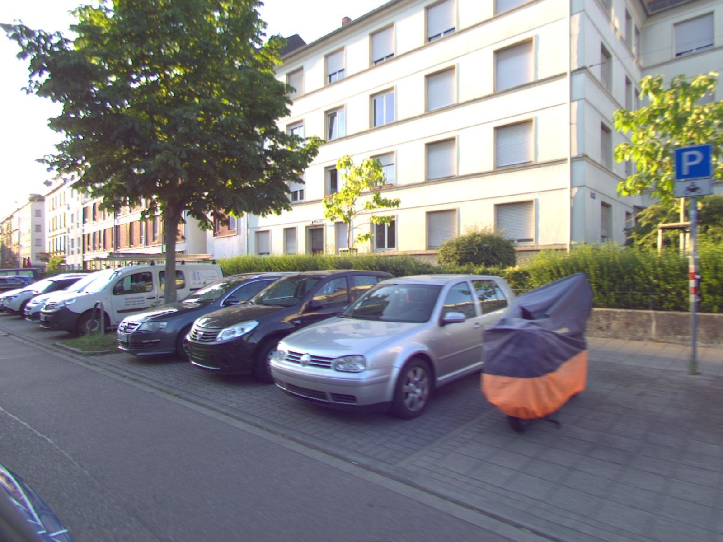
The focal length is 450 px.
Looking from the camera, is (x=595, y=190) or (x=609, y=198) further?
(x=609, y=198)

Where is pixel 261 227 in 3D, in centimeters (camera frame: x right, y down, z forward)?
(-634, -267, 2893)

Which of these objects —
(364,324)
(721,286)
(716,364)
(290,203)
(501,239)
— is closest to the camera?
(364,324)

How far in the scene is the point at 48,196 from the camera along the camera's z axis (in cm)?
7965

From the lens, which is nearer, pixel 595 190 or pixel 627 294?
pixel 627 294

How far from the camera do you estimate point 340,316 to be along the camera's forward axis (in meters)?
6.03

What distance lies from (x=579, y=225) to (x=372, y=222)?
823 cm

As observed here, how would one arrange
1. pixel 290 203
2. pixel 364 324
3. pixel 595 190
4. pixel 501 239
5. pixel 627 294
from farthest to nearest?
pixel 595 190 > pixel 501 239 > pixel 290 203 > pixel 627 294 > pixel 364 324

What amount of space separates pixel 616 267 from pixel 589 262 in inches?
20.0

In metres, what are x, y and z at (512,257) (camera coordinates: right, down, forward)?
(5.11, -0.45, 15.01)

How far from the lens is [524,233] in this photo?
1713 centimetres

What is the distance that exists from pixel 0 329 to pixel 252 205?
10.2 m

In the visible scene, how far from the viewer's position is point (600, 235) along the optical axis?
54.8 ft

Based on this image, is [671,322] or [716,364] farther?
[671,322]

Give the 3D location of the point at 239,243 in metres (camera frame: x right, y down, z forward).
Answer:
(-8.16, -1.82, 30.72)

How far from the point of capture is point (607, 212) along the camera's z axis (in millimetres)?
18062

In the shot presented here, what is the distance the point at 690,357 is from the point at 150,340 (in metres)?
8.75

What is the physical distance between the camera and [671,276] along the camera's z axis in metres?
8.02

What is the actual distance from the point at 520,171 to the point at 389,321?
13994mm

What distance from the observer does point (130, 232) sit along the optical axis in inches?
1885

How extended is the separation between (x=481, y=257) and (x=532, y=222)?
3.75 m

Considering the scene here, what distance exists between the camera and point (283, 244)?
90.1ft

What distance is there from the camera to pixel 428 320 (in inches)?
194
